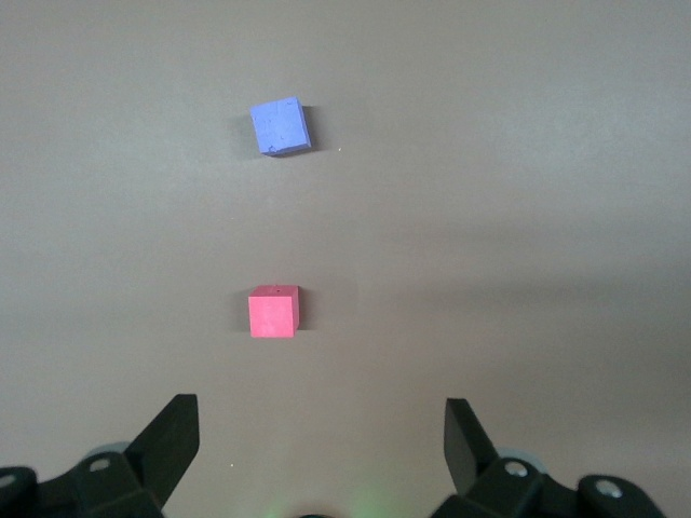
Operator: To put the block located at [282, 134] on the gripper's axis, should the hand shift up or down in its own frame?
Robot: up
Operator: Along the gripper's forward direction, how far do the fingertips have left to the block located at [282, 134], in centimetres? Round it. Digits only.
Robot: 38
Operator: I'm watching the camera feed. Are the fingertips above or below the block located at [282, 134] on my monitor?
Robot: below
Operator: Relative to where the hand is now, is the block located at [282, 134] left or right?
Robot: left
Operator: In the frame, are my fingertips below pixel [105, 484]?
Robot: no
